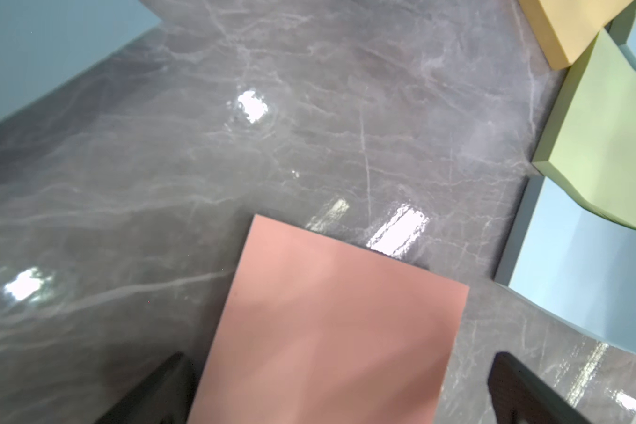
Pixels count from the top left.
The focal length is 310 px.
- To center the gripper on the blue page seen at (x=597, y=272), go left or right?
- Right.
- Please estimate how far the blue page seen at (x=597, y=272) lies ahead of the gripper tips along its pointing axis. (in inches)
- 2.3 inches along the approach axis.
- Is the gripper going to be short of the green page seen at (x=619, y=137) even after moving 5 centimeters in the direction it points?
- yes
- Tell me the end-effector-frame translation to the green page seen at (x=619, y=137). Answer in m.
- Using the gripper's own axes, the move from the fingertips to the green page seen at (x=619, y=137) is 0.144 meters to the right, 0.038 meters up and 0.095 meters forward.
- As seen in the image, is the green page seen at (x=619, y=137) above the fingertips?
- Yes.
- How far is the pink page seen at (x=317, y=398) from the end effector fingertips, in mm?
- The pink page seen at (x=317, y=398) is 12 millimeters away.
